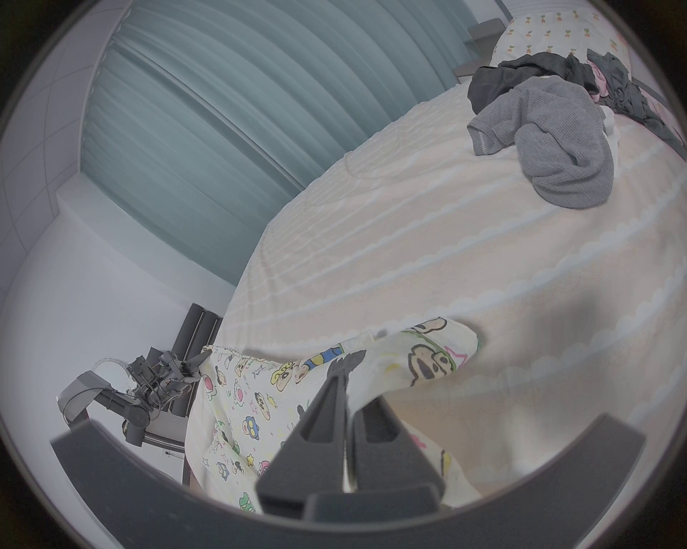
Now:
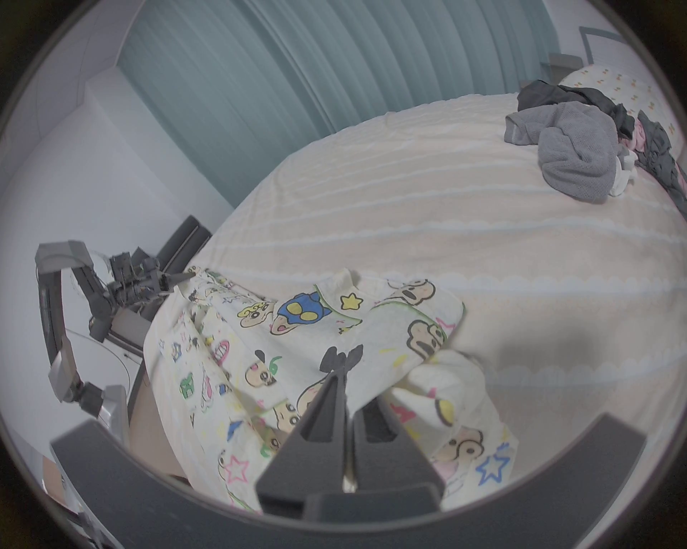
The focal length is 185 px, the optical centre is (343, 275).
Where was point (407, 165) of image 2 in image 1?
[386, 223]
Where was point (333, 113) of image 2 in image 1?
[296, 172]
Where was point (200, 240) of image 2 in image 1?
[210, 324]
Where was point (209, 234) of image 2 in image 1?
[217, 317]
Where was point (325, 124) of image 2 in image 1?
[293, 184]
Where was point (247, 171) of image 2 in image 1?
[236, 248]
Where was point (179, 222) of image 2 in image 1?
[185, 313]
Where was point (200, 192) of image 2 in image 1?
[197, 278]
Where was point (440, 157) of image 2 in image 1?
[417, 202]
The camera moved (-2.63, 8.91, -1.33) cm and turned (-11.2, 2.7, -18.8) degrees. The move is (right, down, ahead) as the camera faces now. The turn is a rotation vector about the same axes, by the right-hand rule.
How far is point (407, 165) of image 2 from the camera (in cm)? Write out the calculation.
Match in image 1: (386, 223)
Lens distortion: too large to triangulate
Depth ≈ 32.1 cm
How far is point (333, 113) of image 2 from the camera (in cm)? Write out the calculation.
Match in image 1: (296, 172)
Lens distortion: too large to triangulate
Depth ≈ 101.9 cm
